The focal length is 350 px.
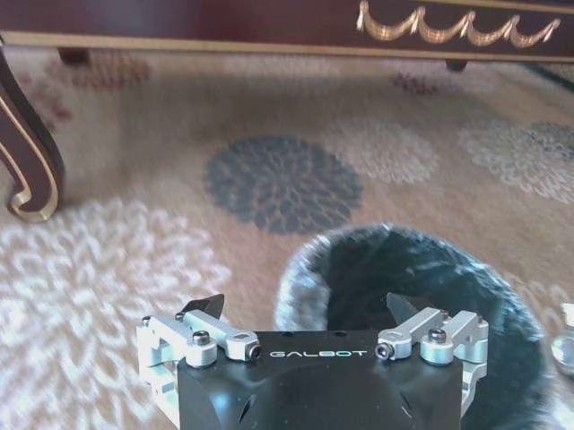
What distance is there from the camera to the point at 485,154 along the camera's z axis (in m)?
1.05

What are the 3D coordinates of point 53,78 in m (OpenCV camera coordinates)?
(-0.676, -0.408, 1.007)

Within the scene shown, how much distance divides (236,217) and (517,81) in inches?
62.36

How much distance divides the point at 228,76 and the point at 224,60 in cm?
15.3

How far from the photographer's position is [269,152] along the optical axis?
2.936 ft

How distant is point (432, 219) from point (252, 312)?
0.47 meters

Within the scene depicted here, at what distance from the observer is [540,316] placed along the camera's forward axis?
0.64 meters

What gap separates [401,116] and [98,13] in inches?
37.20

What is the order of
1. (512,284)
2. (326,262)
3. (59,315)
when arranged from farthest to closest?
(512,284) → (59,315) → (326,262)

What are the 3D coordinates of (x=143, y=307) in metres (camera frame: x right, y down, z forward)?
(-0.221, 0.135, 0.540)

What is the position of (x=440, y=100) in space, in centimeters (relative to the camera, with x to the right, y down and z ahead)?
(56.8, -44.3, 130.5)

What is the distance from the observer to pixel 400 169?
92.5cm

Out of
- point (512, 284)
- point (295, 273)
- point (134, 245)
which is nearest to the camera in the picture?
point (295, 273)

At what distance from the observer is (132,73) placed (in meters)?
1.10

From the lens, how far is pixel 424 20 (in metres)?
0.60

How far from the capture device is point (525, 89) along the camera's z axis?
60.73 inches

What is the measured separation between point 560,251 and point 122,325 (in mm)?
896

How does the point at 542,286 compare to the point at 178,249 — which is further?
the point at 542,286

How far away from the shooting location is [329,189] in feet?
2.70

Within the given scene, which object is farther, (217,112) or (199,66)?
(199,66)

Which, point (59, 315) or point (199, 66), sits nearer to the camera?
point (59, 315)

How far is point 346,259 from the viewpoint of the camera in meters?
0.36

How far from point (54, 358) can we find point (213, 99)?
0.81m
